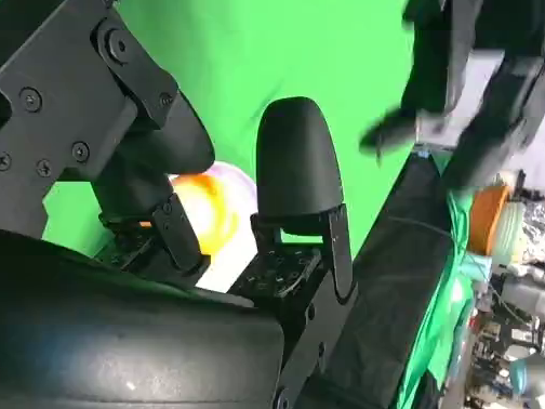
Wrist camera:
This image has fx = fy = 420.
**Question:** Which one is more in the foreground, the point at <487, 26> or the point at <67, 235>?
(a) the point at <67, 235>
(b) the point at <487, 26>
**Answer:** (b)

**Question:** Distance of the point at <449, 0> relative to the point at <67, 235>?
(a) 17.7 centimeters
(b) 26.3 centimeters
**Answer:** (b)

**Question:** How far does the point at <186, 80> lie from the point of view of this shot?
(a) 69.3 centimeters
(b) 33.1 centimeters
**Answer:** (b)

